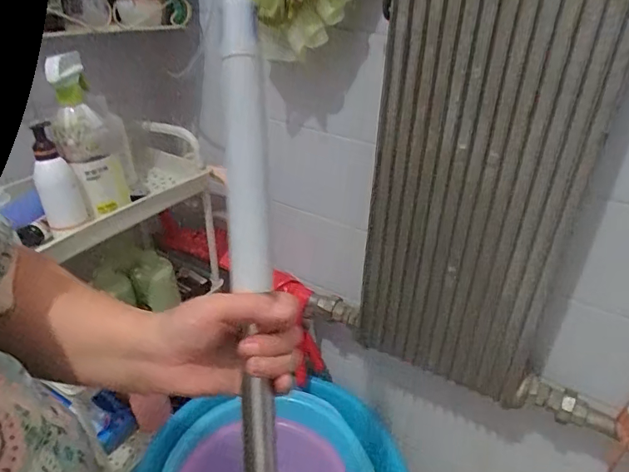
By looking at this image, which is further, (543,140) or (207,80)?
(207,80)

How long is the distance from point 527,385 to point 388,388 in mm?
320

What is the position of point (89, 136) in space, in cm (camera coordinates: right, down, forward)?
(-29.2, -12.9, 61.5)

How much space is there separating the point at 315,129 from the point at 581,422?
558 mm

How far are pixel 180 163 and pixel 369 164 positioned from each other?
1.047ft

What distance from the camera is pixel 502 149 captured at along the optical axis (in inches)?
20.50

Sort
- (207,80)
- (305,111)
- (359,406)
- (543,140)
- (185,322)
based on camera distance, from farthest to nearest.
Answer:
(359,406)
(207,80)
(305,111)
(543,140)
(185,322)

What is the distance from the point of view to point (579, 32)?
0.425 metres

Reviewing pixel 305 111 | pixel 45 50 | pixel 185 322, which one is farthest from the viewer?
pixel 305 111

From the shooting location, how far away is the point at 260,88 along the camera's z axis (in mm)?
755

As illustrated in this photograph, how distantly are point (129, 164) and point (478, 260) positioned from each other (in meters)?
0.542

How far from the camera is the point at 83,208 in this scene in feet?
2.082

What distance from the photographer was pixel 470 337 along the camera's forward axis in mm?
675

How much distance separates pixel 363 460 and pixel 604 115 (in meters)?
0.646

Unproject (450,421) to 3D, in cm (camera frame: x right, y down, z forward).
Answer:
(24.4, 33.4, 84.9)

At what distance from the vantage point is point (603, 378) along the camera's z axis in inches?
26.38

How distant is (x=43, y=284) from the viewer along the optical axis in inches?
14.57

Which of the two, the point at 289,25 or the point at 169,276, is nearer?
the point at 289,25

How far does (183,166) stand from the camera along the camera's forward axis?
79.1cm

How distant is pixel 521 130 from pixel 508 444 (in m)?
0.564

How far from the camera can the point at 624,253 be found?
576 mm

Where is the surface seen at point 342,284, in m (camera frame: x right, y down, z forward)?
(0.051, 0.089, 0.866)

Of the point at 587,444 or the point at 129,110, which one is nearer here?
the point at 587,444
